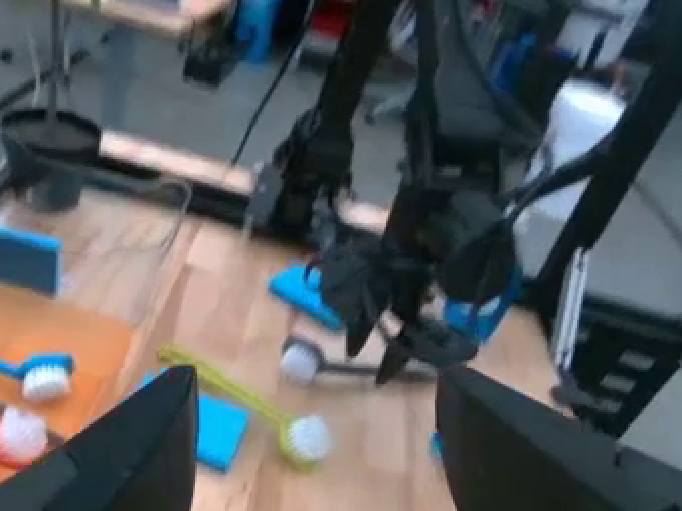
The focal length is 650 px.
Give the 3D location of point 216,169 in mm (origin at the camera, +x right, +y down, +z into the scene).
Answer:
(-194, -131, 995)

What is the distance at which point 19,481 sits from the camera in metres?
0.062

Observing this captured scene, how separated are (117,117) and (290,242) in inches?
75.42

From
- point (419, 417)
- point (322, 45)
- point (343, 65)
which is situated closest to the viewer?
point (419, 417)

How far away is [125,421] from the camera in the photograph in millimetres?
78

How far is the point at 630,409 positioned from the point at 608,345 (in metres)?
0.121

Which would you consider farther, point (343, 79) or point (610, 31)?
point (610, 31)

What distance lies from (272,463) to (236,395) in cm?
7.3

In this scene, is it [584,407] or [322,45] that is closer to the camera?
[584,407]

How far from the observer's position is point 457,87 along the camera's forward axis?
0.553 metres

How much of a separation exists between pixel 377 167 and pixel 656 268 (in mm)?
1493

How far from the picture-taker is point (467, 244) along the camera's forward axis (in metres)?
0.503

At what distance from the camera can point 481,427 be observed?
0.288 feet

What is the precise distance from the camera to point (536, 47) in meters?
4.175

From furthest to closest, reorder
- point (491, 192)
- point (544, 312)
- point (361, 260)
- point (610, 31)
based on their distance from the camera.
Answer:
1. point (610, 31)
2. point (544, 312)
3. point (361, 260)
4. point (491, 192)

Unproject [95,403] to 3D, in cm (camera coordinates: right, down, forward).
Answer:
(-20.3, 12.2, 51.4)

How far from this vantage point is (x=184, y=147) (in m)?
2.957

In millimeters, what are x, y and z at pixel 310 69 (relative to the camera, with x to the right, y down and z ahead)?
(-221, -1276, 4546)

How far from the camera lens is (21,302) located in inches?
22.24

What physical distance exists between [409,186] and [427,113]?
6.1cm

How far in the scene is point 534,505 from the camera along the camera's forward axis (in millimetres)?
76

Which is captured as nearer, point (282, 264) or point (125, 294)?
point (125, 294)

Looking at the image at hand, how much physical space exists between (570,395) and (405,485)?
11.08 inches
